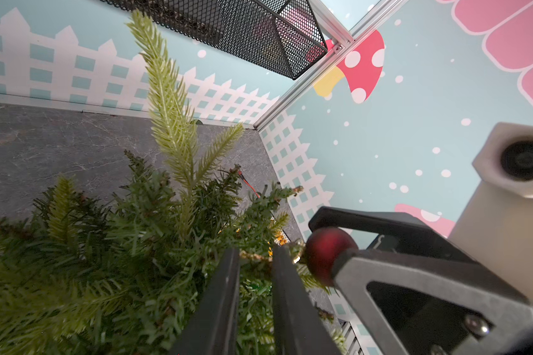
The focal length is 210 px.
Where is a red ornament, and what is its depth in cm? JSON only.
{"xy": [325, 254], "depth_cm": 10.3}
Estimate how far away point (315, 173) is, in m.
0.754
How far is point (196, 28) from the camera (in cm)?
23.7
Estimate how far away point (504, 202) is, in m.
0.115
